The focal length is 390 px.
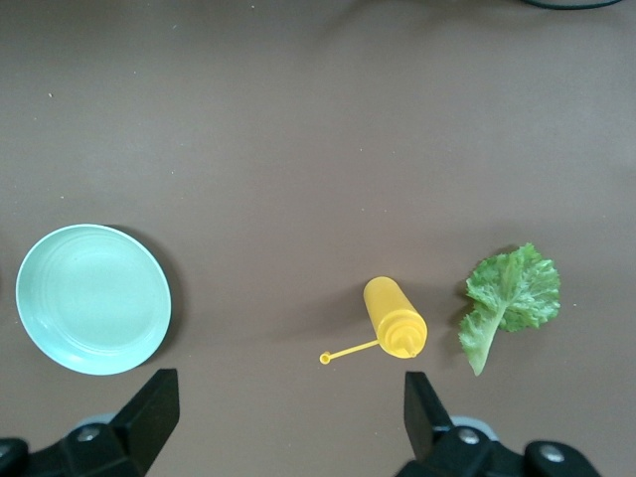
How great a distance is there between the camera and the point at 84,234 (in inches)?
19.37

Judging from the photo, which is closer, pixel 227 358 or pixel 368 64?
pixel 368 64

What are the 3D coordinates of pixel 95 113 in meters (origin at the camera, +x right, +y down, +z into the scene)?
(-0.282, -0.160, 0.479)

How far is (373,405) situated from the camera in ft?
1.728

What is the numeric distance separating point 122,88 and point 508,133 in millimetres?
483

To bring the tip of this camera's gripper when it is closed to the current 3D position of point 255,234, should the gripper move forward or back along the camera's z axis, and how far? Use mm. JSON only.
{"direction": "forward", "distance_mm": 333}

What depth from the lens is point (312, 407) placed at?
528 millimetres

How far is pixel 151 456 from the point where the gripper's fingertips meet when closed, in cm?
6.0

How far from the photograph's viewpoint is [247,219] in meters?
0.495

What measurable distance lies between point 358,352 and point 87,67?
1.642ft

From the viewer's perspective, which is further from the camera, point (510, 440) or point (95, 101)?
point (510, 440)

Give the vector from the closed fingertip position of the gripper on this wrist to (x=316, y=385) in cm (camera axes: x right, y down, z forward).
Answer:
(0.6, 13.8, 36.0)

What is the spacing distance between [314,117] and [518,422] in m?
0.495

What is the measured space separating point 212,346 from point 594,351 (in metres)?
0.515

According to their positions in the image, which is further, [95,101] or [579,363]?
[579,363]

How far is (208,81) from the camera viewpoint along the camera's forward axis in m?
0.472

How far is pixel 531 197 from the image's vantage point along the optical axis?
0.486m

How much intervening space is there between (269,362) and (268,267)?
0.131m

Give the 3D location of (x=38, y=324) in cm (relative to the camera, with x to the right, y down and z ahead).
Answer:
(-37.3, 11.1, 50.4)

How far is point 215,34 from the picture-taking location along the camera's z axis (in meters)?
0.464

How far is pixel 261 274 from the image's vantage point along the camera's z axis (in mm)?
504

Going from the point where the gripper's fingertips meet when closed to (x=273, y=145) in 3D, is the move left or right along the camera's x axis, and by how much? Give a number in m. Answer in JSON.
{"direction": "left", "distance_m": 0.047}

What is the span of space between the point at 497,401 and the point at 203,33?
61.4cm

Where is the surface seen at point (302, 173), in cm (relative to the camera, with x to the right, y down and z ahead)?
(-2.2, -8.5, 48.5)

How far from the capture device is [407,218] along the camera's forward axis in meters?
0.491
